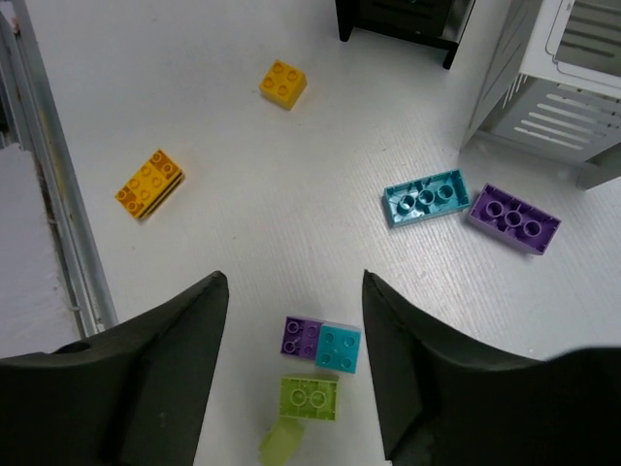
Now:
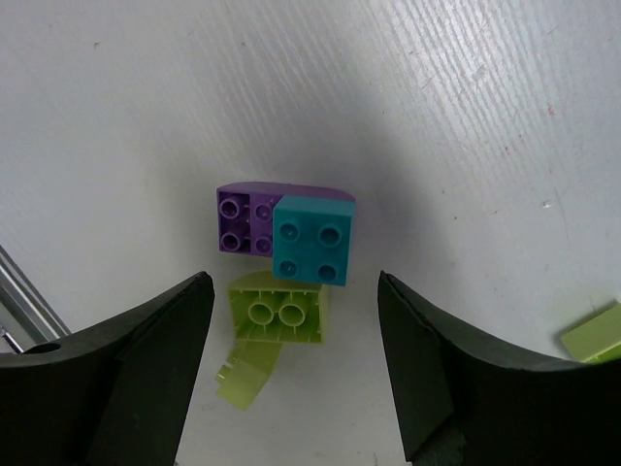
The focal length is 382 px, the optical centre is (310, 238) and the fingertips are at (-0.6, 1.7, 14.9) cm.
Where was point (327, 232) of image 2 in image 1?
[349, 339]
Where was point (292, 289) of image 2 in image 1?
[320, 380]
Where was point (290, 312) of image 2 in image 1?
[317, 396]
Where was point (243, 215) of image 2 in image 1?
[299, 332]
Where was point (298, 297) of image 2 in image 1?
[323, 386]
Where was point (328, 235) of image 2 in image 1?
[349, 341]
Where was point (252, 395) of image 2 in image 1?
[285, 457]
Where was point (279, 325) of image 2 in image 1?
[309, 408]
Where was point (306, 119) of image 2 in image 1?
[337, 287]
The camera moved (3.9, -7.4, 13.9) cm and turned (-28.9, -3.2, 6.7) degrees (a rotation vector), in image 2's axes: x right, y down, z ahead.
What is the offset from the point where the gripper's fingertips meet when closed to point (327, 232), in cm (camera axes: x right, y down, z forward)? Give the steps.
Match in image 1: (349, 339)
Lens distortion: small
Corrected for the turn = (349, 339) rotated by (28.9, 3.2, -6.7) degrees = (371, 136)
Shift in y = 136 − 232 = -96 px
Pixels from centre = 136 − 238 = -102 px
Depth = (focal length × move down − pixels from centre × move ahead) ÷ shift = (382 × (-7.4) − (-102) × 13.9) ÷ (-96) = (-2826.8 − (-1417.8)) ÷ (-96) = -1409 ÷ (-96) = 14.7 cm
Right of the camera = (x − centre x) × depth ÷ focal length = (327 − 310) × 14.7 ÷ 382 = 0.7 cm
Down from the camera = (y − centre y) × depth ÷ focal length = (232 − 238) × 14.7 ÷ 382 = -0.2 cm
From the fingertips = (right, down, depth) − fingertips = (0.7, -0.2, 14.7) − (-0.6, 1.7, 14.9) = (1.3, -1.9, -0.2) cm
Is that point where the fingertips would close? maybe
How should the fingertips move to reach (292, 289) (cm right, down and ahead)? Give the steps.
Match in image 1: (320, 380)
Lens distortion: small
Corrected for the turn = (320, 380) rotated by (28.9, 3.2, -6.7) degrees = (345, 178)
Shift in y = 178 − 289 = -111 px
Pixels from centre = 178 − 238 = -60 px
Depth = (focal length × move down − pixels from centre × move ahead) ÷ shift = (382 × (-7.4) − (-60) × 13.9) ÷ (-111) = (-2826.8 − (-834)) ÷ (-111) = -1992.8 ÷ (-111) = 18.0 cm
Right of the camera = (x − centre x) × depth ÷ focal length = (292 − 310) × 18.0 ÷ 382 = -0.8 cm
Down from the camera = (y − centre y) × depth ÷ focal length = (289 − 238) × 18.0 ÷ 382 = 2.4 cm
From the fingertips = (right, down, depth) − fingertips = (-0.8, 2.4, 18.0) − (-0.6, 1.7, 14.9) = (-0.2, 0.7, 3.1) cm
Is that point where the fingertips would close? no
